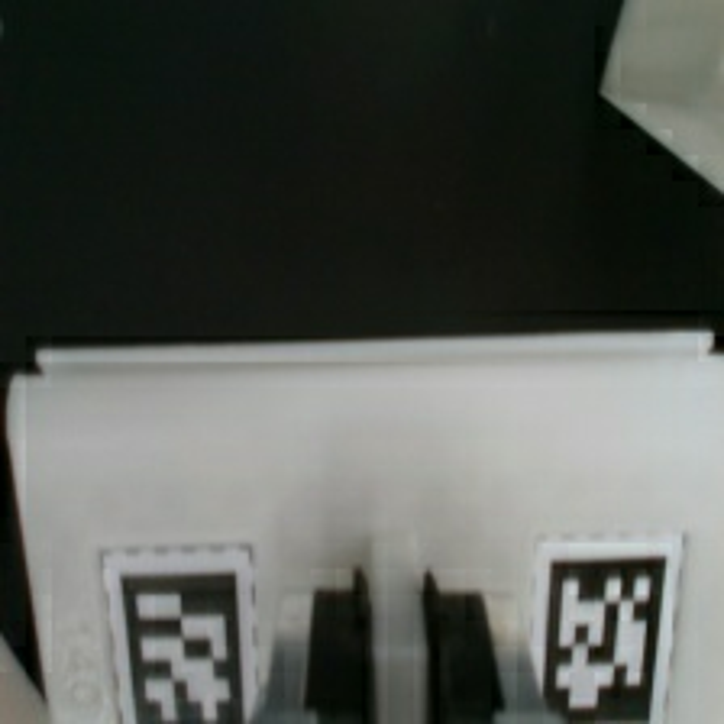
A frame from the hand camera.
Query: What's the camera's distance to the spot at pixel (237, 328) in inches? No need to be exact. Digits only.
Result: 6
Query: Say the depth of the spot at pixel (447, 105). Measure in inches. No need to be exact. Digits only.
Result: 5
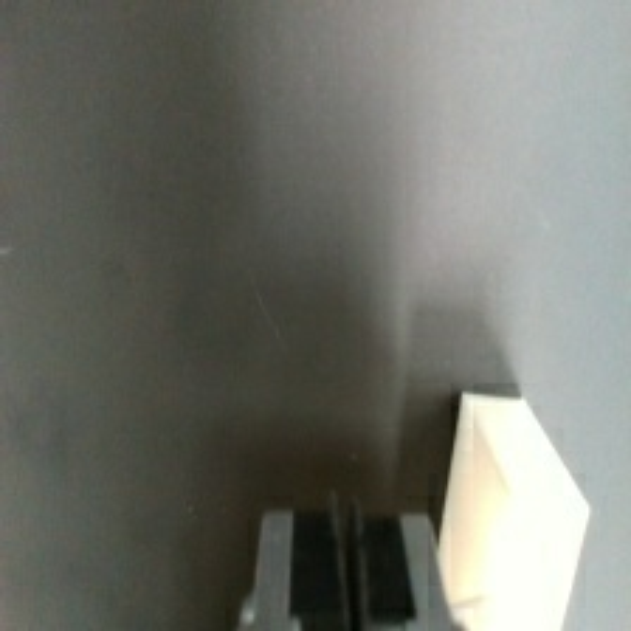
Query: What's the camera's distance to the spot at pixel (308, 102) in inches? No need to be exact. Digits only.
Result: 4
Query: Say the depth of the spot at pixel (111, 142). Measure in inches. No need to be exact. Digits only.
Result: 4
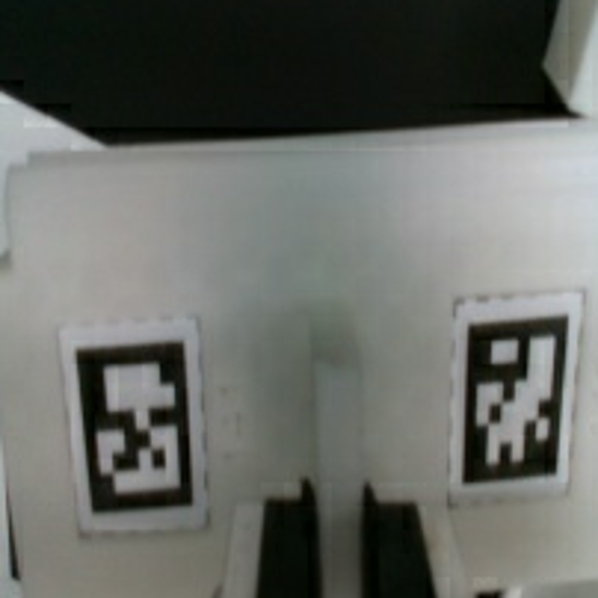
Query: What's the camera's distance to the spot at pixel (575, 250) in inches? No need to be exact. Digits only.
Result: 4
Query: Say the depth of the spot at pixel (223, 486). Measure in inches. No need to be exact. Digits only.
Result: 5
